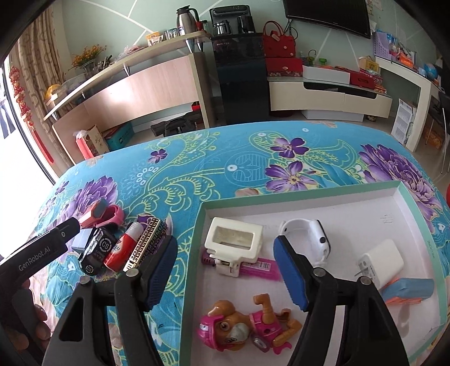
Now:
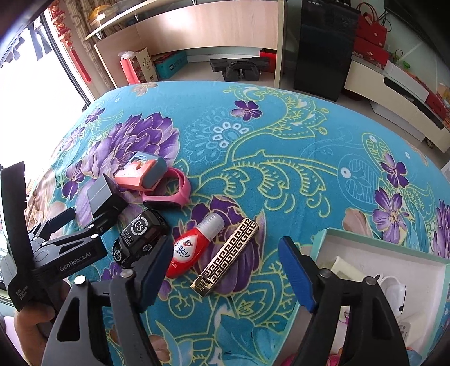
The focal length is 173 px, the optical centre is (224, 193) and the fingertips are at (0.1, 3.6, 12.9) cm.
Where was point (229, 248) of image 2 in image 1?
[143, 238]
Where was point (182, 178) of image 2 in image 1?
[117, 208]
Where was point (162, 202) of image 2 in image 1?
[108, 225]
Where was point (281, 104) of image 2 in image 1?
[181, 143]
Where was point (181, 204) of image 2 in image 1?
[117, 223]
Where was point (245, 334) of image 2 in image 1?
[170, 305]
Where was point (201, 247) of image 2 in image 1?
[128, 243]
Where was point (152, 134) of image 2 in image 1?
[101, 191]
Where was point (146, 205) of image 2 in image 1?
[104, 232]
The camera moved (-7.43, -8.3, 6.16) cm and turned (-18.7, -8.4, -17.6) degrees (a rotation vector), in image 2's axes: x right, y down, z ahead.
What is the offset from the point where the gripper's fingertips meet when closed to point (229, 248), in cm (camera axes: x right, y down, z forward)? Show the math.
Match in image 1: (143, 238)
Lens distortion: significant, but it mostly cancels in the depth
Without the rotation = (143, 238) rotated by (18.7, 8.4, 17.6) degrees = (172, 159)
Parallax in y = 159 − 248 = -89 px
Pixels from centre = 159 − 193 = -34 px
Depth = (focal length × move down − pixels from centre × move ahead) / parallax = (173 × (-8.3) − (-34) × 6.16) / (-89) = (-1435.9 − (-209.44)) / (-89) = -1226.46 / (-89) = 13.8 cm
Right of the camera ≈ 0.4 cm
Down from the camera ≈ 4.6 cm
From the fingertips = (right, down, depth) − fingertips = (0.4, 4.6, 13.8) − (0.1, 3.6, 12.9) = (0.3, 1.0, 0.9) cm
Between the fingers? maybe
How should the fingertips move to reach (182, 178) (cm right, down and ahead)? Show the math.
Match in image 1: (117, 208)
Lens distortion: significant, but it mostly cancels in the depth
Without the rotation = (117, 208) rotated by (18.7, 8.4, 17.6) degrees = (154, 123)
Parallax in y = 123 − 178 = -55 px
Pixels from centre = 123 − 193 = -70 px
Depth = (focal length × move down − pixels from centre × move ahead) / parallax = (173 × (-8.3) − (-70) × 6.16) / (-55) = (-1435.9 − (-431.2)) / (-55) = -1004.7 / (-55) = 18.3 cm
Right of the camera = (x − centre x) × depth / focal length = (182 − 224) × 18.3 / 173 = -4.4 cm
Down from the camera = (y − centre y) × depth / focal length = (178 − 193) × 18.3 / 173 = -1.6 cm
From the fingertips = (right, down, depth) − fingertips = (-4.4, -1.6, 18.3) − (0.1, 3.6, 12.9) = (-4.5, -5.2, 5.4) cm
Between the fingers? no
